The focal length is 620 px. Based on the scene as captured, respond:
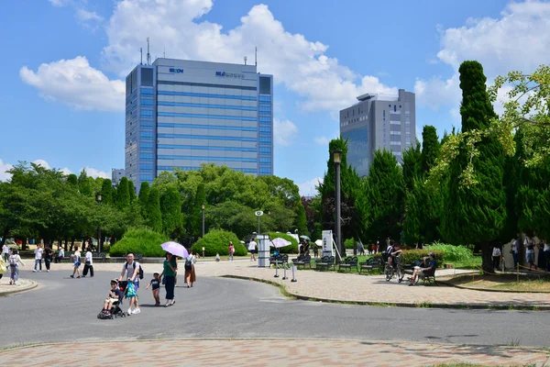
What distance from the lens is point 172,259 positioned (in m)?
19.0

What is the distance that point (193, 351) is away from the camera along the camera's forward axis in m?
10.1

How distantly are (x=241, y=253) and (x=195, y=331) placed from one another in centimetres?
4709

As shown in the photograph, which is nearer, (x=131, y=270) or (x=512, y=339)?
(x=512, y=339)

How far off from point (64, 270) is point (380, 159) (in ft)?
79.8

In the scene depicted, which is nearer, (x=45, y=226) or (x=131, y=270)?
(x=131, y=270)

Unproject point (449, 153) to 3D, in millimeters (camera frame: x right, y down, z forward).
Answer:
(5357, -914, 19062)

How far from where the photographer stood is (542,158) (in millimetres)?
18375

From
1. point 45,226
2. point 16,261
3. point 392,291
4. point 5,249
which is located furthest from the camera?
point 45,226

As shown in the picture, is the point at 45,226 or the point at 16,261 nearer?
the point at 16,261

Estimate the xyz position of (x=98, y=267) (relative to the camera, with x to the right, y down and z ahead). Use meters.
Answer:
(-12.51, 5.95, 44.06)

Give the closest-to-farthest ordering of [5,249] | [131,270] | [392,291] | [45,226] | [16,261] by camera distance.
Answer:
[131,270]
[392,291]
[16,261]
[5,249]
[45,226]

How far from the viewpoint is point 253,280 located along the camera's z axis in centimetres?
3019

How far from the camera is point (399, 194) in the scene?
154 ft

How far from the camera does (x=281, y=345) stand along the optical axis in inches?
414

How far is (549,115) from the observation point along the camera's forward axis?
20266 millimetres

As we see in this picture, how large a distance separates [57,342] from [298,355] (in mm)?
4764

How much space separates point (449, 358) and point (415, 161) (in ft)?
125

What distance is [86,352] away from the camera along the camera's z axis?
10188mm

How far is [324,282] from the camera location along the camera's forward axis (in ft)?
85.0

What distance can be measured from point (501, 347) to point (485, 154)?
15012 millimetres

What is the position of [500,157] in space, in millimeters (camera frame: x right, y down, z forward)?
(8651, -1004, 23891)

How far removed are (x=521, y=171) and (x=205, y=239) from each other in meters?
37.4
